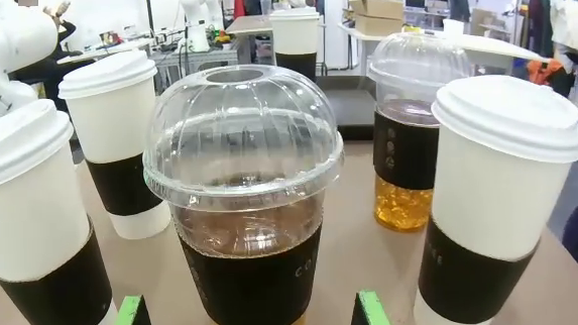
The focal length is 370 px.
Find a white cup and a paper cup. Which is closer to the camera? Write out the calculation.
White cup: pixel (7, 175), depth: about 14.0 cm
Paper cup: pixel (294, 25), depth: about 57.4 cm
Depths: 14.0 < 57.4
Closer to the camera: white cup
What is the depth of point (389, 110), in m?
0.27
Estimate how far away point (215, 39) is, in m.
2.38
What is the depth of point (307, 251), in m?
0.17
